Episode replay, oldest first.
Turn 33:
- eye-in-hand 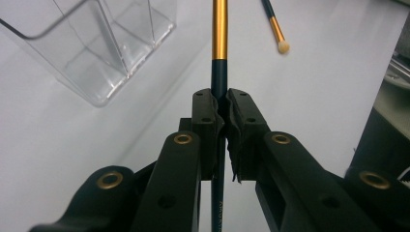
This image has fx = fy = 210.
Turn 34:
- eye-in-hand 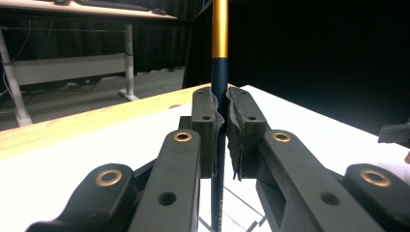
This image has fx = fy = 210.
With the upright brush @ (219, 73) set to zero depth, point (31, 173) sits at 0.129 m.
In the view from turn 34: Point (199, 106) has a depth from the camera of 0.093 m.
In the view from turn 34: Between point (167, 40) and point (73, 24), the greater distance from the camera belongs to point (167, 40).
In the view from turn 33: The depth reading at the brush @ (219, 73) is 0.106 m.
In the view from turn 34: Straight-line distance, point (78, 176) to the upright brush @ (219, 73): 0.227 m.
